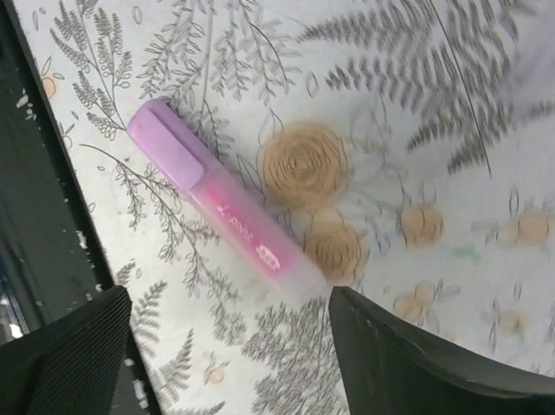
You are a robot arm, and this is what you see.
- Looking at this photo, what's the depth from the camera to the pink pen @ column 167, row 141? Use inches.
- approx. 7.6 in
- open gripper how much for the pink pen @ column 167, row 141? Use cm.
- approx. 2.2 cm
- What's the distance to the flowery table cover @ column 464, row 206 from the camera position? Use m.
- approx. 0.182 m
